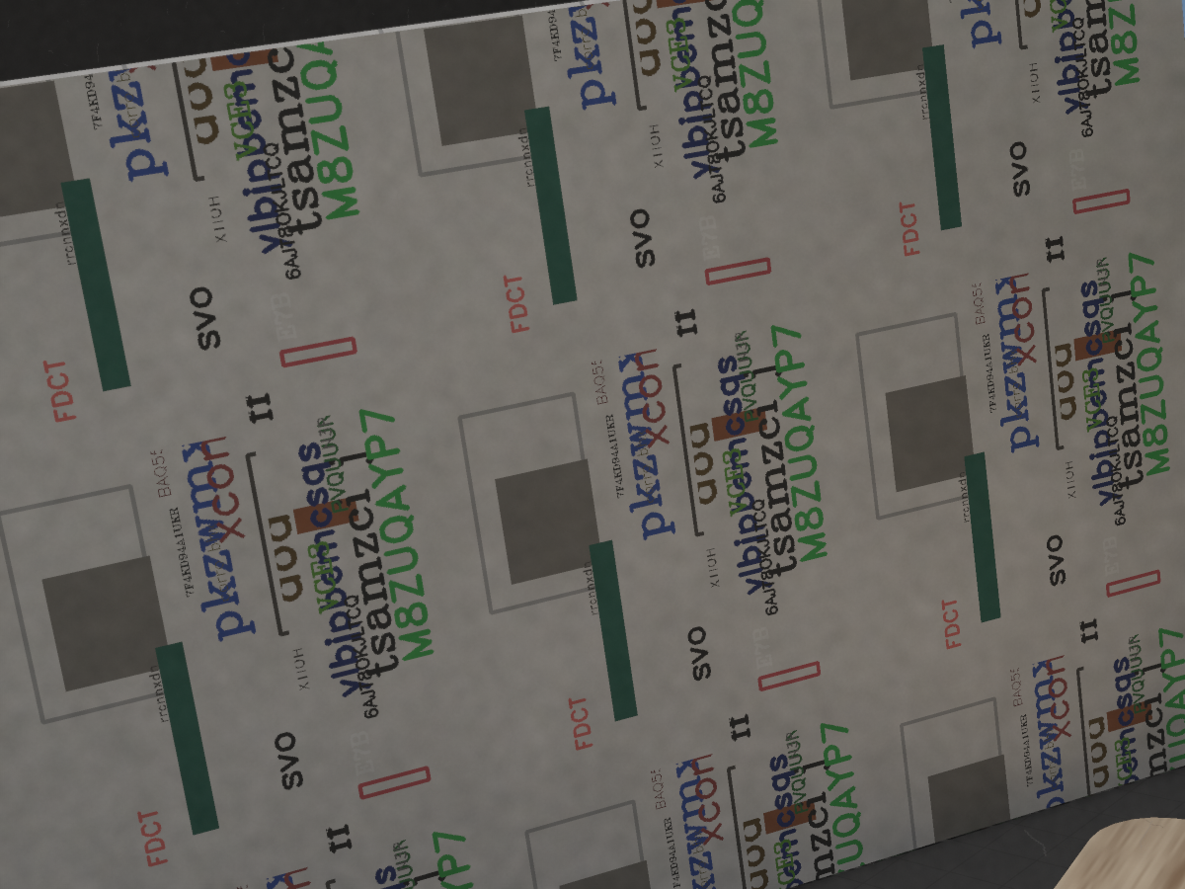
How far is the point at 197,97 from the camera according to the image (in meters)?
0.32

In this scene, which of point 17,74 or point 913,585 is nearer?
point 913,585

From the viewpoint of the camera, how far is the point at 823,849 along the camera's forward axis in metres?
0.39

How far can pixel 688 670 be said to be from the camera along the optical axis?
37.1cm

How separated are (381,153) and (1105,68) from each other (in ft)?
0.51

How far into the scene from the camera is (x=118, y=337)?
323 millimetres

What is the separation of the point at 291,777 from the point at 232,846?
17mm

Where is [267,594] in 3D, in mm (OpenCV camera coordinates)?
(-60, 28, 339)

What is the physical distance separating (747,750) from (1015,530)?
7.5 centimetres

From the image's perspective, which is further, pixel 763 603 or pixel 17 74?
pixel 17 74

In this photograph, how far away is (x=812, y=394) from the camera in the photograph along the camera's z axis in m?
0.37

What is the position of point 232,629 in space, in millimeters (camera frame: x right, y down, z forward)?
(-66, 34, 338)

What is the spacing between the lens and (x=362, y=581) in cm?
34.5

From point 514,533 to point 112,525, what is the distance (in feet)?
0.25

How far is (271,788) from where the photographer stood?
0.34m

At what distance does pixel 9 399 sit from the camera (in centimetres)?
31.8

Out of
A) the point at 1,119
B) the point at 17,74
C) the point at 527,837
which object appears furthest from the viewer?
the point at 17,74

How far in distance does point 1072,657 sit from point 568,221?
0.15 m

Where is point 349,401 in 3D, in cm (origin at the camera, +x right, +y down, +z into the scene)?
(-4.5, -0.8, 33.9)

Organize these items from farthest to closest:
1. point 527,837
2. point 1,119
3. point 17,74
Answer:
point 17,74 → point 527,837 → point 1,119

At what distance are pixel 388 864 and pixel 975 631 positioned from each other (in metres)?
0.13

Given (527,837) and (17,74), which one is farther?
(17,74)

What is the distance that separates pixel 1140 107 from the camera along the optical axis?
38.7 centimetres
